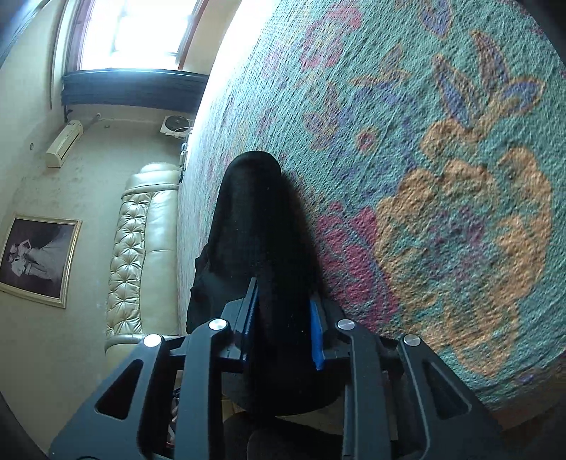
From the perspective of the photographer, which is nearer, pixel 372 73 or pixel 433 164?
pixel 433 164

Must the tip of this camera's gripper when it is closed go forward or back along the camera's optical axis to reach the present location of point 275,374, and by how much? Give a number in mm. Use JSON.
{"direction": "back", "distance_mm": 29}

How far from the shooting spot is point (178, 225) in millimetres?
1456

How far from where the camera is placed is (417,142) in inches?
2.88

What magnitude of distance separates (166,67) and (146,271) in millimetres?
2718

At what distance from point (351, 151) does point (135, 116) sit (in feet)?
11.69

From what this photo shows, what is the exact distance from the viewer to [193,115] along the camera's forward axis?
2600mm

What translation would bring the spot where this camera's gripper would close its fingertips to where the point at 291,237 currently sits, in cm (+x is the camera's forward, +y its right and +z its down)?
(0.4, 0.3, -3.2)

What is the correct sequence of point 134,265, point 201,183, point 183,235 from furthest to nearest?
point 134,265, point 183,235, point 201,183

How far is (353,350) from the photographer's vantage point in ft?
0.21

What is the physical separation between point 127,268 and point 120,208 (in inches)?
25.11

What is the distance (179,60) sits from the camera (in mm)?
2015

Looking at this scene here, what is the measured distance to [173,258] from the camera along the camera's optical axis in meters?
1.38

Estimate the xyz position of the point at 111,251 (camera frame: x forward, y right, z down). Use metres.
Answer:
(1.421, -1.476, 0.187)

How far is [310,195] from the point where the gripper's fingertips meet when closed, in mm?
61

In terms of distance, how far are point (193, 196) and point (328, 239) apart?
2.258 feet

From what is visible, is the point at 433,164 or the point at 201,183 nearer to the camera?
the point at 433,164

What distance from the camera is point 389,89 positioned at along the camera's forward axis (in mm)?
82

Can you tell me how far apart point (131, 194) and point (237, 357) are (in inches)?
81.72

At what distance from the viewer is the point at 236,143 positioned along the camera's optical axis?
0.953 ft

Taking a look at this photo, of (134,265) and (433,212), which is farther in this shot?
(134,265)

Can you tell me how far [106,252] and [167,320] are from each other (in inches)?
35.62

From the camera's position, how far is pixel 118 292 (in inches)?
45.47

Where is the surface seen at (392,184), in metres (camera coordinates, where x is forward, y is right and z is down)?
(0.086, 0.047, -0.020)

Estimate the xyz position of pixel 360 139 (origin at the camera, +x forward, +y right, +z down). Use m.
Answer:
(0.101, 0.040, -0.047)

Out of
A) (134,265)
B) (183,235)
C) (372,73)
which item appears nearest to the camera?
(372,73)

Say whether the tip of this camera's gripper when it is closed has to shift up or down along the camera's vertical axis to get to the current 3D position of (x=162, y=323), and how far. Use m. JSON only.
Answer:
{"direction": "down", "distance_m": 0.555}
